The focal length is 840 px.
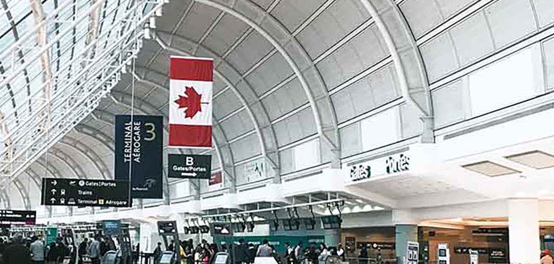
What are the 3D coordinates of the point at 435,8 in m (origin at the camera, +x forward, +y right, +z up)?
(27.28, 5.17, 4.00)

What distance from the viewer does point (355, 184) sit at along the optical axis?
3649 cm

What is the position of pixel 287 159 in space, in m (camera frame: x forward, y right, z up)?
(46.17, 0.57, -1.51)

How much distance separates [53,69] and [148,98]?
859 inches

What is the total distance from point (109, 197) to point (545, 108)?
17.3 metres

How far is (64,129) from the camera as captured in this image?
2275 inches

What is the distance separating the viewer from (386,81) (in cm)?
3285

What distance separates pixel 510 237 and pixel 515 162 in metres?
7.94

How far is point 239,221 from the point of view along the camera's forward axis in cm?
5621

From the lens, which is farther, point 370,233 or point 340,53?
point 370,233

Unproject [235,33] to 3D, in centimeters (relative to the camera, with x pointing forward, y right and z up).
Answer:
(4144, -202, 482)

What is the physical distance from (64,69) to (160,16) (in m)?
5.59

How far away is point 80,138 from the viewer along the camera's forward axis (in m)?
78.4

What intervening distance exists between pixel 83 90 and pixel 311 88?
1489cm

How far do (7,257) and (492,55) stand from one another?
49.3 ft

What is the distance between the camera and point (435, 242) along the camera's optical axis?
4662 cm

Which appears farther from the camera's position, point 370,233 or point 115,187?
point 370,233

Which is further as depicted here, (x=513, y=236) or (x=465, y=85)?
(x=513, y=236)

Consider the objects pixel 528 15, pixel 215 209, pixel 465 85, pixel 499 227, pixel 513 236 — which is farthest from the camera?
pixel 215 209

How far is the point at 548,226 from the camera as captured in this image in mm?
41361

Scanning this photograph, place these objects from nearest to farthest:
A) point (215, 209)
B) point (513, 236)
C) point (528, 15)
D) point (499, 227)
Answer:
point (528, 15), point (513, 236), point (499, 227), point (215, 209)

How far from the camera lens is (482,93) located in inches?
1029

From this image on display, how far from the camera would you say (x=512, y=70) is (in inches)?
952
